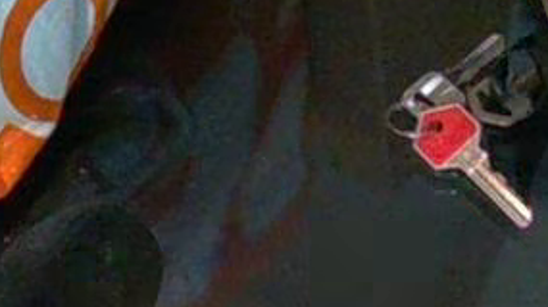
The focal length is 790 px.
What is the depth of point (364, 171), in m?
0.282
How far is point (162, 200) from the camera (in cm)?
28.6
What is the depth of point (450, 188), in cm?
27.6
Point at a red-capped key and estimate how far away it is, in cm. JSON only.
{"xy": [450, 133], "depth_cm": 27.4}
